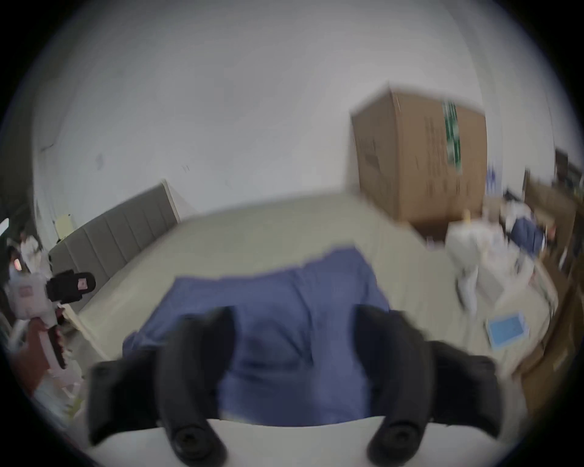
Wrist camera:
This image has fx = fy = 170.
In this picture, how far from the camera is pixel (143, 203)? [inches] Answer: Depth: 36.9 in.
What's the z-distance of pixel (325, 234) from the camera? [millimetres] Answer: Looks like 651 mm.
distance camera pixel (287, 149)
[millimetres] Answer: 1063 mm, roughly.
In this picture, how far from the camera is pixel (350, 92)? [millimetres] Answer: It's roughly 836 mm from the lens.
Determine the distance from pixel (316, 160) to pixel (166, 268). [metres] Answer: Straight line: 1.067 m.
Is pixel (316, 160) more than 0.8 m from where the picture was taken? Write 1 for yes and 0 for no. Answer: 1
